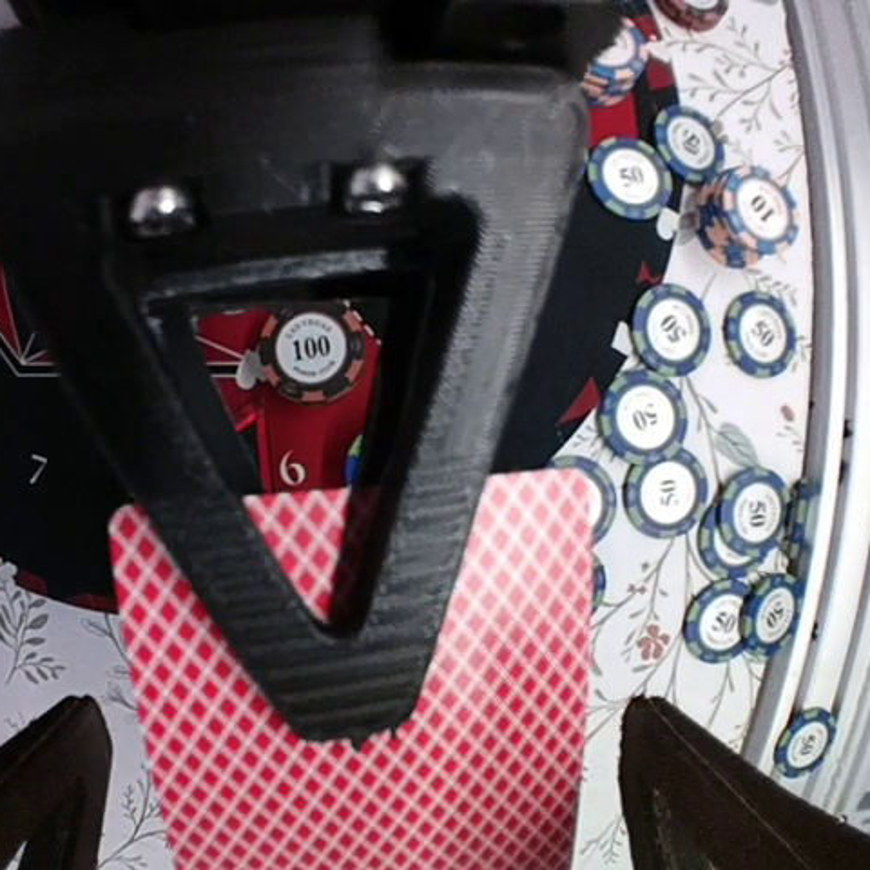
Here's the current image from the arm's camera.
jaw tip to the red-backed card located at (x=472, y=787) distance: 2.2 centimetres
